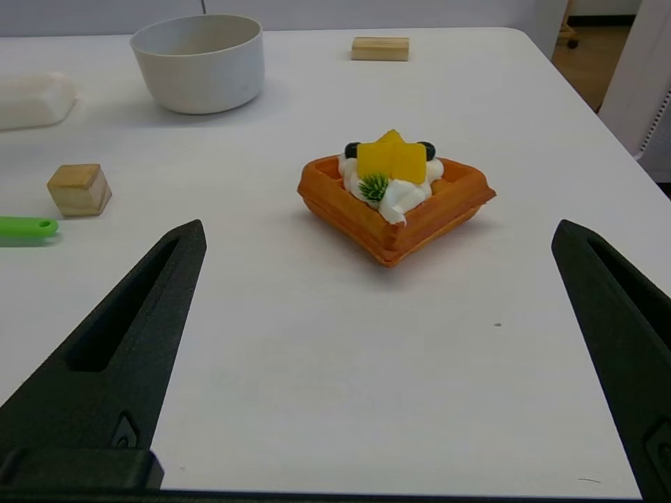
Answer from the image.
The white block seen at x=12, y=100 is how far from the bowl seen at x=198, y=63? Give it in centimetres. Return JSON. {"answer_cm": 19.6}
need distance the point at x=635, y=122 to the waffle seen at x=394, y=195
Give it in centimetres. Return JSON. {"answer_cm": 143.6}
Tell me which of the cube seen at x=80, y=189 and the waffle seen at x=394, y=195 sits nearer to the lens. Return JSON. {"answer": "waffle"}
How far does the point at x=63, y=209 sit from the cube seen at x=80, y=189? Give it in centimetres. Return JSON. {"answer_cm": 3.0}
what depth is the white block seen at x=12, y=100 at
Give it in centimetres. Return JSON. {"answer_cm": 45.9}
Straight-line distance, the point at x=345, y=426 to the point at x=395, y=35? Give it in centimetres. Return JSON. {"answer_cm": 60.1}
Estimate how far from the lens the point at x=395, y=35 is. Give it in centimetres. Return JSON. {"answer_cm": 67.1}
